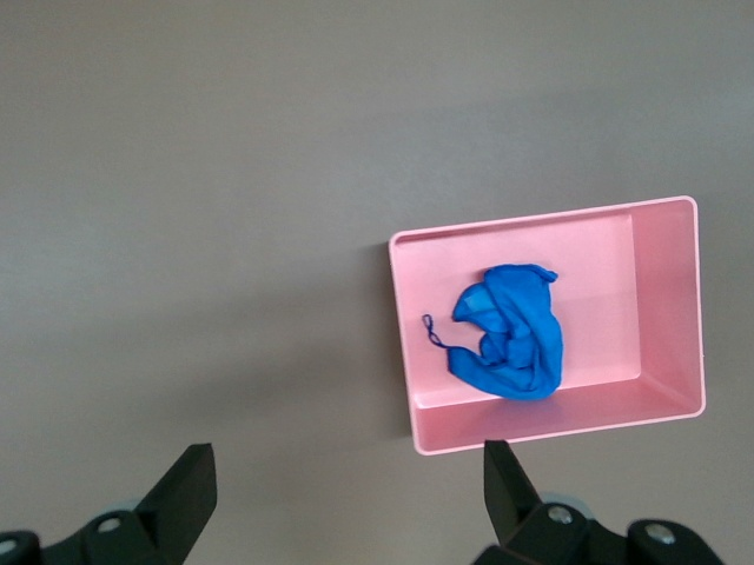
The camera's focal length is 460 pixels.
how far do I still have to push forward to be even with the blue fabric wad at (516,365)
The approach depth from the fingertips to the blue fabric wad is about 39.2 cm.
From the wrist camera, does the blue fabric wad show up left or right of the gripper?
Relative to the end effector, the blue fabric wad falls on the right.
